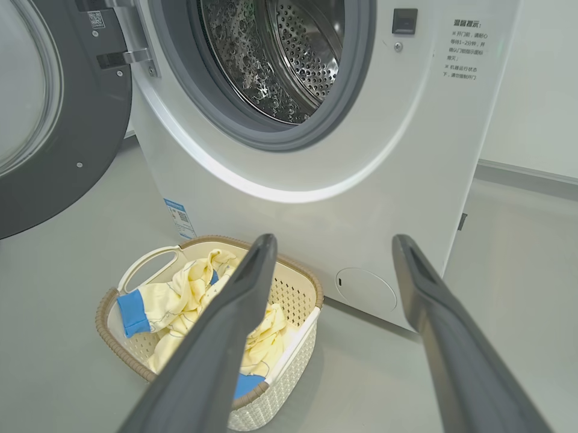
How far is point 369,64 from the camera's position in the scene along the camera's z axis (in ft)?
1.047

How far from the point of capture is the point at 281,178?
0.467 meters

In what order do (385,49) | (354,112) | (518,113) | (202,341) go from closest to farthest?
1. (202,341)
2. (385,49)
3. (354,112)
4. (518,113)

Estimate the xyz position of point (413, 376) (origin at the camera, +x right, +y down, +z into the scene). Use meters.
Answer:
(0.198, 0.256, 0.433)

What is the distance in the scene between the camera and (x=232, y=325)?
0.242 ft

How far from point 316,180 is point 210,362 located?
0.380 m

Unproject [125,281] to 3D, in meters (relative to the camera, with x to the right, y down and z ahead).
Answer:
(-0.248, 0.100, 0.465)

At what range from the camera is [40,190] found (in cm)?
45.8

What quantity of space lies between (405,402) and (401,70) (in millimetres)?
445

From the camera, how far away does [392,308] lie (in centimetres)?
46.2

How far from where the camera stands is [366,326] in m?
0.518

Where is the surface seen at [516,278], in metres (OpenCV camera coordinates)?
(0.486, 0.130, 0.568)

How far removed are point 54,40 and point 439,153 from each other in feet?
1.625

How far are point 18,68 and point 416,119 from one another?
48.0cm

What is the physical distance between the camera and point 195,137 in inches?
20.88

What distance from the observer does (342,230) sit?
0.428 metres

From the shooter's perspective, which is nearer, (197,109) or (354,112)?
(354,112)

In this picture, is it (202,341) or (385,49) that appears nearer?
(202,341)

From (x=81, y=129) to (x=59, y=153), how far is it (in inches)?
1.80

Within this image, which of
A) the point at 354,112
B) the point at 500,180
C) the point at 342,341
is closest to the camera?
the point at 354,112

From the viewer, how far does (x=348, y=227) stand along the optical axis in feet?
1.376

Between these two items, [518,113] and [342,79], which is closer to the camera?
[342,79]

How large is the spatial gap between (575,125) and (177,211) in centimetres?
98.5
